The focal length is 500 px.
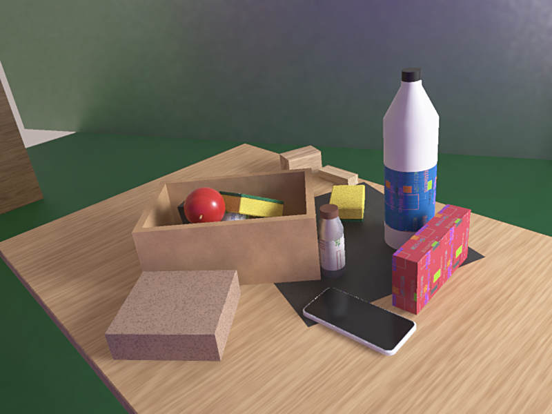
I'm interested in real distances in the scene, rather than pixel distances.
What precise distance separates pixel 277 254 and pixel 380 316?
0.639ft

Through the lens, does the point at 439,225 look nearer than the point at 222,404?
No

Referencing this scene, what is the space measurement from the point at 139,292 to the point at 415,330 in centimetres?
42.1

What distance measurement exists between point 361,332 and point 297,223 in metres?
0.197

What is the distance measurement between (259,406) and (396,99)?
0.505 metres

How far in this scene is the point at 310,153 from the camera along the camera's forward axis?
1210 mm

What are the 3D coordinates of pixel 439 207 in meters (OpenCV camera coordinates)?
(0.333, 0.001, 1.019)

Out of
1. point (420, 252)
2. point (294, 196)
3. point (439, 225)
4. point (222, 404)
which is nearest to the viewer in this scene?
point (222, 404)

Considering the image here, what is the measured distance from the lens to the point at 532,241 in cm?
87.7

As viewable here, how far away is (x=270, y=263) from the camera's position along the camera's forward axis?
2.734ft

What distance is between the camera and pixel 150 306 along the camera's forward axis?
751mm

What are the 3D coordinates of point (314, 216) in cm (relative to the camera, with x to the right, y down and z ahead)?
(6.1, 1.5, 79.5)

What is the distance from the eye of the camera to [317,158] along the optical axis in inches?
47.98

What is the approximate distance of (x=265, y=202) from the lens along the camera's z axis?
0.896 meters

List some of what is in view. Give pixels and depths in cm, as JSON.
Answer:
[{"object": "sponge", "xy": [252, 205], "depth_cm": 87.5}, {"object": "bottle", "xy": [409, 160], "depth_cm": 81.0}, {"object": "block", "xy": [337, 176], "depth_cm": 115.1}, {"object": "box", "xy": [176, 317], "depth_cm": 72.1}]

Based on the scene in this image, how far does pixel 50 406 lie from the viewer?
6.204ft

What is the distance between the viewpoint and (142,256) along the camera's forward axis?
835mm

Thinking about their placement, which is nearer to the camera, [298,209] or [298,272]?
[298,272]
